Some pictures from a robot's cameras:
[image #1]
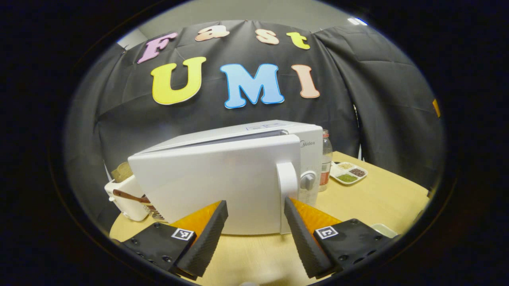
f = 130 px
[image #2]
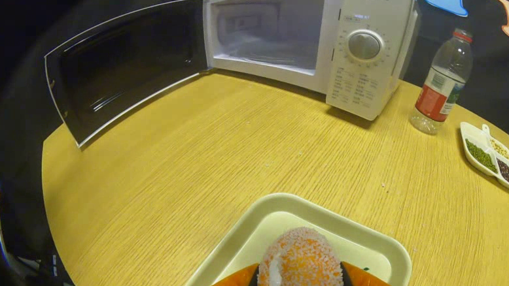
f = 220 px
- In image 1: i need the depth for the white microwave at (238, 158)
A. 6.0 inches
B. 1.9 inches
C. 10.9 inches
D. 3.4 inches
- A
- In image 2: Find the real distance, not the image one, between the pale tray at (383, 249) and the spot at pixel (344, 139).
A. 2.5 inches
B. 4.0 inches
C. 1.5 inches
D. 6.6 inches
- D
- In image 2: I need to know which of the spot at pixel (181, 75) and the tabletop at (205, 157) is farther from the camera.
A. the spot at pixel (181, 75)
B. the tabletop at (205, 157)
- A
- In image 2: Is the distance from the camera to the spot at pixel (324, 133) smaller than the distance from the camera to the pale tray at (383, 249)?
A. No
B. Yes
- A
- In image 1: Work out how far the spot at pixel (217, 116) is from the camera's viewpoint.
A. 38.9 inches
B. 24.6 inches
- B
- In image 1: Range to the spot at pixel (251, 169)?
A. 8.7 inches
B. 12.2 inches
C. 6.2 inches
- C
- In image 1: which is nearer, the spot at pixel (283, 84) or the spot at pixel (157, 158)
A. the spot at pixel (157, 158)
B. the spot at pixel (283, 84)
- A
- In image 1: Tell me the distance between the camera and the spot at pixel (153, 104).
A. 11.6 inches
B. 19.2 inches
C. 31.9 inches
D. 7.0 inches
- B
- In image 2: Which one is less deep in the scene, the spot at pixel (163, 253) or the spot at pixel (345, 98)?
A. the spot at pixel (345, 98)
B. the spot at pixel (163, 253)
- B
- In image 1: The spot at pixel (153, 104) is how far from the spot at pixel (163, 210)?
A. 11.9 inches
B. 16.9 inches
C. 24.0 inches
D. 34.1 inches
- C
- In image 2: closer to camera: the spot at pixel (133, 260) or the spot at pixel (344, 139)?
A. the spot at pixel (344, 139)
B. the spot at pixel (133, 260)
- B
